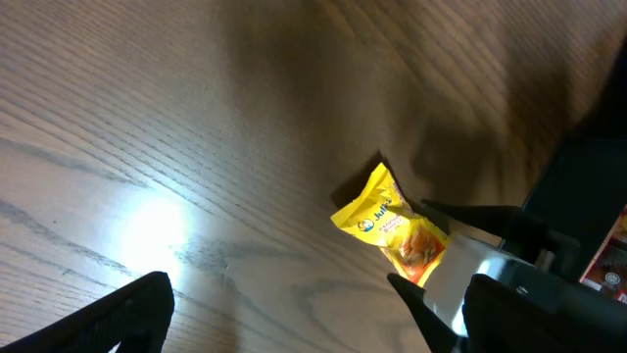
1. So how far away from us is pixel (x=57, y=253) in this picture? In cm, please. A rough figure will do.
24
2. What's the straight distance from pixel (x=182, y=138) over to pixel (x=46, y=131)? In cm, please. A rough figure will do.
9
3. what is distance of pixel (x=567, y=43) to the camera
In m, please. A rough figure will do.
0.31
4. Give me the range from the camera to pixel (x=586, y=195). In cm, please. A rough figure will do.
29
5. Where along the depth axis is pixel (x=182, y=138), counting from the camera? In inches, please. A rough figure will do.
9
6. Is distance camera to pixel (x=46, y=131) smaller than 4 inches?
No
